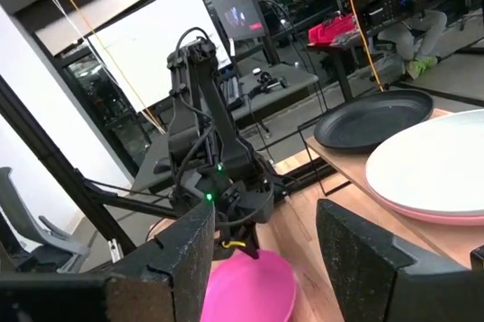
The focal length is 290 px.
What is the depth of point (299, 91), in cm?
99.5
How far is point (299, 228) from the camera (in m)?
0.612
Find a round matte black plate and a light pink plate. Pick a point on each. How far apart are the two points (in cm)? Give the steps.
Round matte black plate: at (357, 126), depth ≈ 53.7 cm
Light pink plate: at (252, 287), depth ≈ 53.0 cm
Offset across the image ≈ 35.3 cm
Depth offset = 53.7 - 53.0 = 0.7 cm
Straight-line distance = √(offset across the image² + depth offset²) = √(35.3² + 0.7²) = 35.3 cm
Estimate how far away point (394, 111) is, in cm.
51.9
